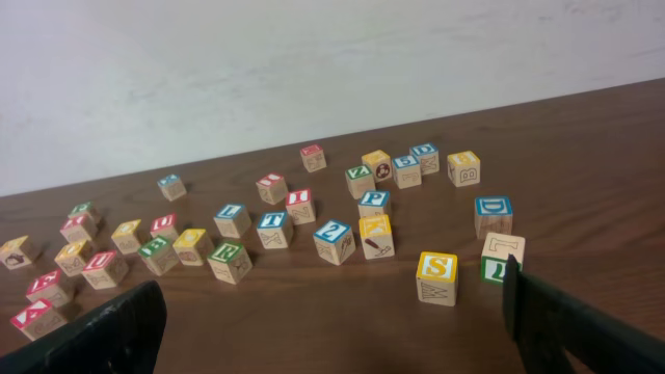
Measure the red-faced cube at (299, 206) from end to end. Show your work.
Real size ≈ 3.9 cm
Endpoints: (297, 191), (303, 222)
Size in pixels = √((303 - 297)² + (222 - 191)²) = 32 px
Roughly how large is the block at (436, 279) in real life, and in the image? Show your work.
Real size ≈ 4.1 cm
Endpoints: (434, 303), (439, 254)
Size in pixels = √((439 - 434)² + (303 - 254)²) = 49 px
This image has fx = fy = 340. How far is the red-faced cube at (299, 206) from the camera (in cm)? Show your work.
Depth = focal length · real size / size in pixels = 340 · 3.9 / 32 = 41.4 cm
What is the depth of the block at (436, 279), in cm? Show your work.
Depth = focal length · real size / size in pixels = 340 · 4.1 / 49 = 28.4 cm
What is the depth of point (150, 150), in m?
0.661
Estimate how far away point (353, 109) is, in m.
0.601
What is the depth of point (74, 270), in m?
0.419
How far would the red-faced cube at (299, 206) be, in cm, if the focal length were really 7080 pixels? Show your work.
Depth = focal length · real size / size in pixels = 7080 · 3.9 / 32 = 862.9 cm
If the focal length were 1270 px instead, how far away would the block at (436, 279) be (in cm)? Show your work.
Depth = focal length · real size / size in pixels = 1270 · 4.1 / 49 = 106.3 cm
